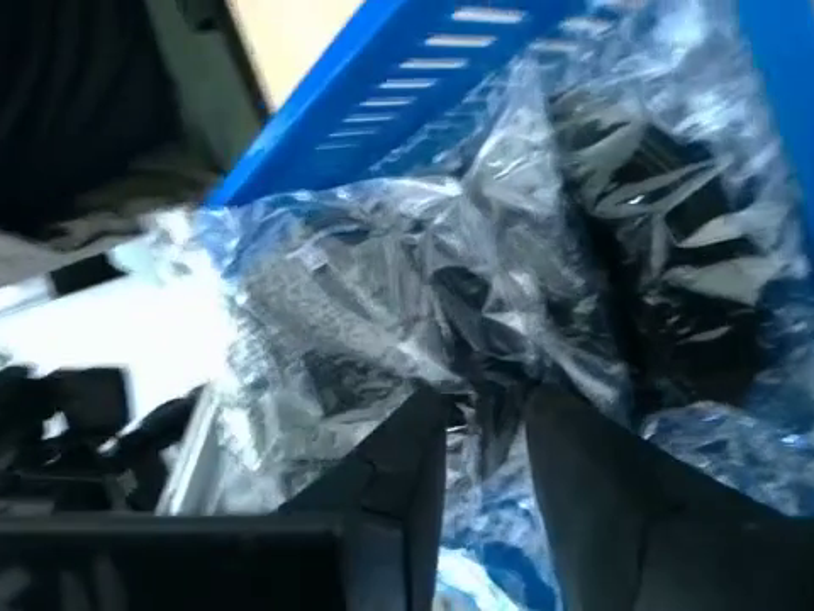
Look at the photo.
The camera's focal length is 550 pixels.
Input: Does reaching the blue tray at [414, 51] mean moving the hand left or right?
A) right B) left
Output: B) left
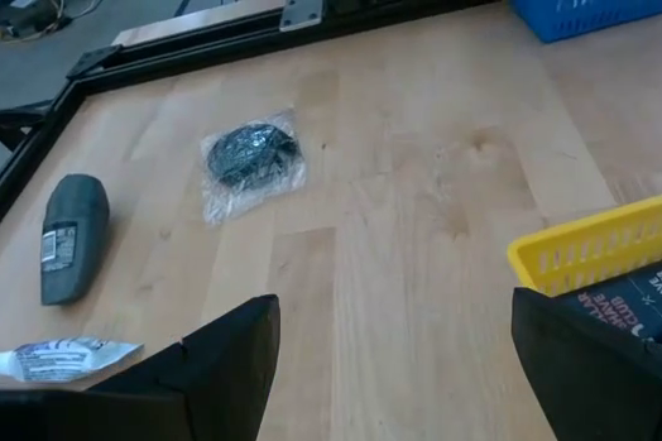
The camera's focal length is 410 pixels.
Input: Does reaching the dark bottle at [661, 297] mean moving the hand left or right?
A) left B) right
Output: B) right
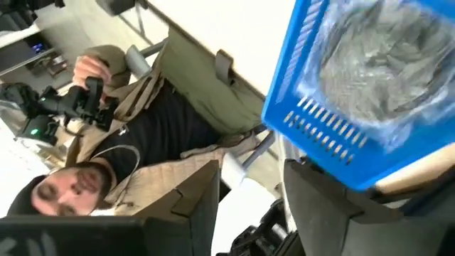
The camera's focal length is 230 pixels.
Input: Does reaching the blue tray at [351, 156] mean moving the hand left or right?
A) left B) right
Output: B) right
